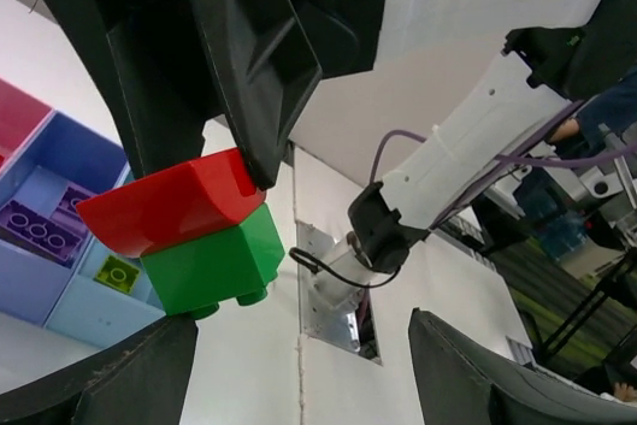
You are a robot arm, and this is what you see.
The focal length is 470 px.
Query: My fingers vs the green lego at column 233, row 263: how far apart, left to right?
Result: left 1.7 cm
